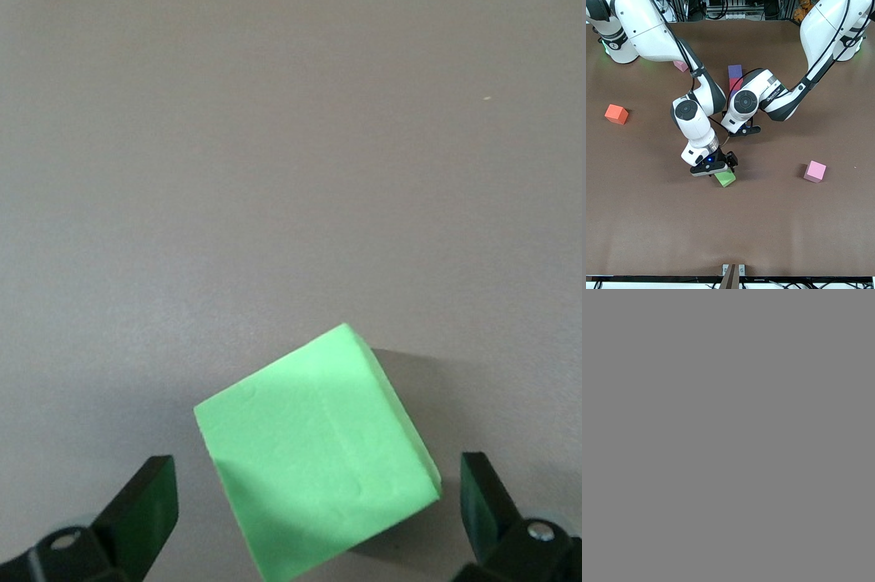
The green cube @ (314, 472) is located 17 millimeters from the end effector's fingertips.
